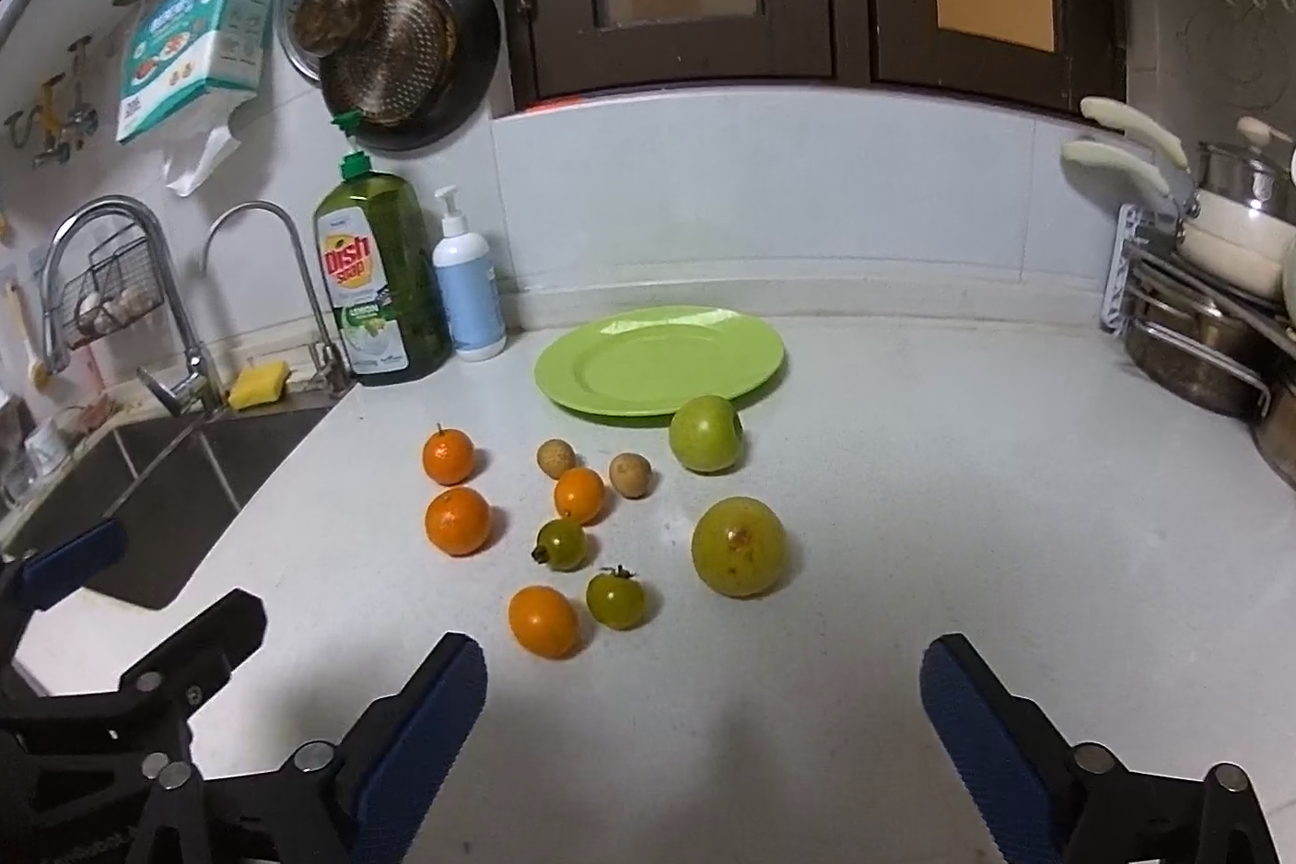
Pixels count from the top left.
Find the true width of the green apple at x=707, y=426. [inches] 1.8
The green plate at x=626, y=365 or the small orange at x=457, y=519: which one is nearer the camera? small orange
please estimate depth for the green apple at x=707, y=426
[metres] 0.353
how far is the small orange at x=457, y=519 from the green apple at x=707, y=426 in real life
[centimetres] 16.2
